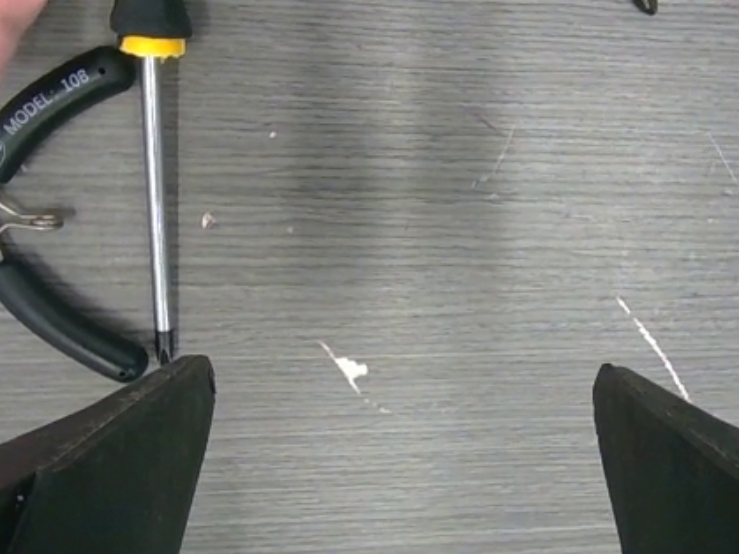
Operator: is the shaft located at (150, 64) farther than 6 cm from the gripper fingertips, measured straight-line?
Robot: Yes
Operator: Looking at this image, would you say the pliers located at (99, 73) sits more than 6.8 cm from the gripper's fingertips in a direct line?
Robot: Yes
